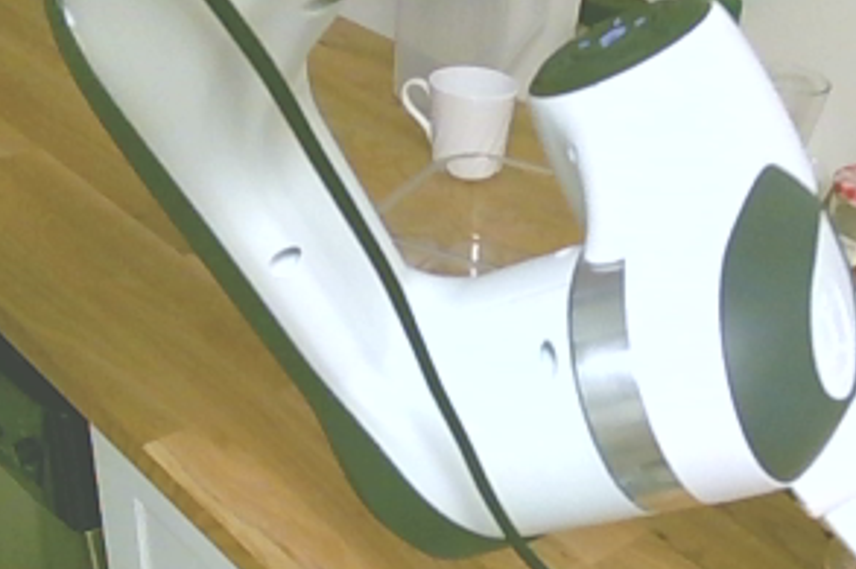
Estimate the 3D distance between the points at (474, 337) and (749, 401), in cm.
9.3
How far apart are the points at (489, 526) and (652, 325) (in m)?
0.100
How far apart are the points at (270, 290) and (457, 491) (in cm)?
9.3
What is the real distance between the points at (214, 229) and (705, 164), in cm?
15.2
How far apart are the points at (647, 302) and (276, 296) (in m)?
0.112
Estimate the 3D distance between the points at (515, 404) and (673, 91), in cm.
11.1
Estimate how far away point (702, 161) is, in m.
0.359
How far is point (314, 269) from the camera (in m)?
0.349
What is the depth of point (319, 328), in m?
0.360
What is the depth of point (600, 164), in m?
0.366
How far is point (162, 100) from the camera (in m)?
0.288
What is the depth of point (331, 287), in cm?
35.6
